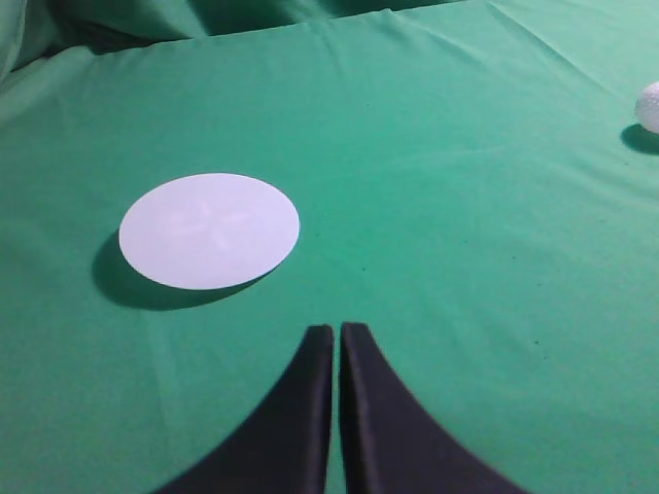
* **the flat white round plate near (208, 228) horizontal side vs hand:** left
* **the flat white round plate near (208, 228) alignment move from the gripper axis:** left by 8.6 cm and down by 5.0 cm
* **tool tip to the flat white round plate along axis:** 21.8 cm
